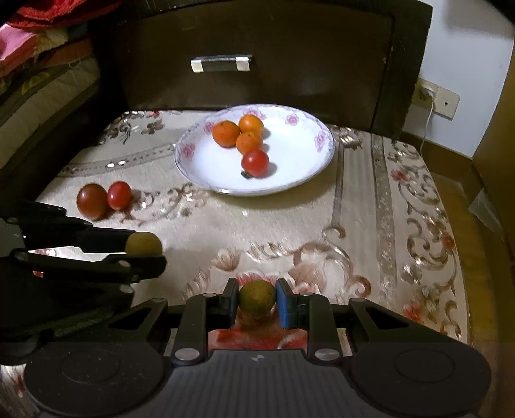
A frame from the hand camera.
- When the plate near column 299, row 144 is moved to the metal handle, does it go right or left in the photo?
- Left
- Is the red tomato near column 254, row 163 narrow enough to fit between the fingers when they open to 4 centimetres?
- Yes
- Using the brown-green round fruit near column 256, row 296 as the origin, is the metal handle up or down along the image's vertical axis?
- Up
- To end up at the brown-green round fruit near column 256, row 296, does the plate near column 299, row 144 have to move farther from the camera or closer to it?
- Closer
- If a person carried the brown-green round fruit near column 256, row 296 to the metal handle, would they be moving it farther from the camera or closer to the camera?
- Farther
- If the robot picked up the metal handle and carried it over to the plate near column 299, row 144, would it move up or down in the image?
- Down
- Looking from the red tomato near column 254, row 163 in the image, is the metal handle up or down?
- Up
